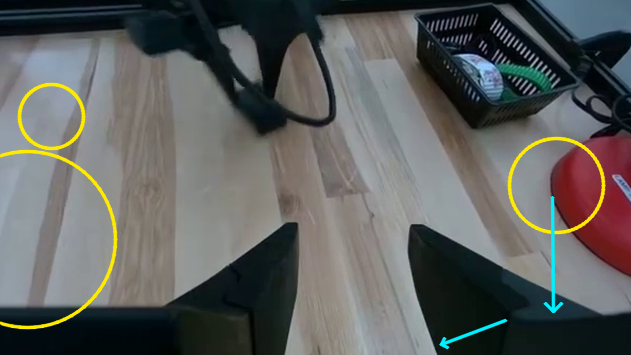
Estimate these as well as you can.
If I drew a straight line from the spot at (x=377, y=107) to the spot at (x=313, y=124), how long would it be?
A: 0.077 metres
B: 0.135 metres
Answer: A
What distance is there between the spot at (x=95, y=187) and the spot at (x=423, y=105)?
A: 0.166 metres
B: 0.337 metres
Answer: B
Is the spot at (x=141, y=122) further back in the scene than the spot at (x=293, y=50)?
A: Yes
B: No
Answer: B
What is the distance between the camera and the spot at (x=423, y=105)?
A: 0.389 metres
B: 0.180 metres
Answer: A
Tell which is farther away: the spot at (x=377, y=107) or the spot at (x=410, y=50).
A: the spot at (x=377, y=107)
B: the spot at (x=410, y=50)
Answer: B
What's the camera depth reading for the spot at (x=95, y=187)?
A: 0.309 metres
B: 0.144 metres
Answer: A
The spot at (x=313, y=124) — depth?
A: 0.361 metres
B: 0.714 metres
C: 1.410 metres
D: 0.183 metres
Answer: A
